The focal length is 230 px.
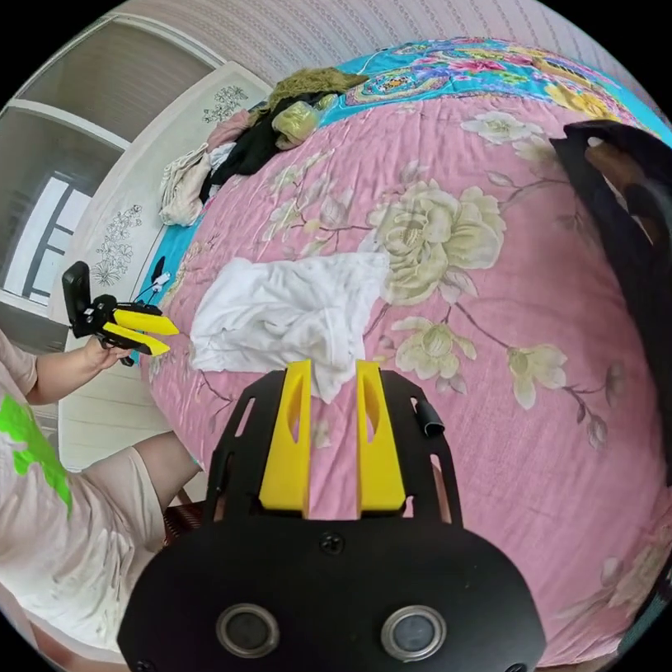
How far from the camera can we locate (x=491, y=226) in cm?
20.6

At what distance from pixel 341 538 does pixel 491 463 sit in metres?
0.171

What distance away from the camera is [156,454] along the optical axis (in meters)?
0.482

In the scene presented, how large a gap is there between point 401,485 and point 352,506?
189 millimetres

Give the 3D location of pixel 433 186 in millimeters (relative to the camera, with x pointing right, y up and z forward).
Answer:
(129, 204, 262)

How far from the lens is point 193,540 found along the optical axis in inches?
1.38

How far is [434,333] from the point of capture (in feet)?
0.680

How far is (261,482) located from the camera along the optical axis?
2.26 inches

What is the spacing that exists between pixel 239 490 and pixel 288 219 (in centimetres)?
44.4

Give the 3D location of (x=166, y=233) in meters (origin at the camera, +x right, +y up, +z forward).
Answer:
(-0.870, 0.557, 0.953)

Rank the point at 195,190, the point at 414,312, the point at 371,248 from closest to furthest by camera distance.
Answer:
the point at 414,312 < the point at 371,248 < the point at 195,190

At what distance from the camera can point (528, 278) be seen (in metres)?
0.174

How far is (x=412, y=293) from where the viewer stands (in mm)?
235

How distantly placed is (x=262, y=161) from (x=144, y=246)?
836 mm

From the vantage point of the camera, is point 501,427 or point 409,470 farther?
point 501,427

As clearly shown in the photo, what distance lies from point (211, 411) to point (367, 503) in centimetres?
38.3

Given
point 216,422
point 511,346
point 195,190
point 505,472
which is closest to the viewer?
point 505,472

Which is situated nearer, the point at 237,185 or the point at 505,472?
the point at 505,472

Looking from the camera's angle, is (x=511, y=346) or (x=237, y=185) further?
(x=237, y=185)

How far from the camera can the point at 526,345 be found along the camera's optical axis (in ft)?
0.520

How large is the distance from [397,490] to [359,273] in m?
0.258

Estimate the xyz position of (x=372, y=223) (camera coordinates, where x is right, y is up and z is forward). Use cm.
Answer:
(5.1, 15.8, 30.4)

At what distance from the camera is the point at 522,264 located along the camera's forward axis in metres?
0.179
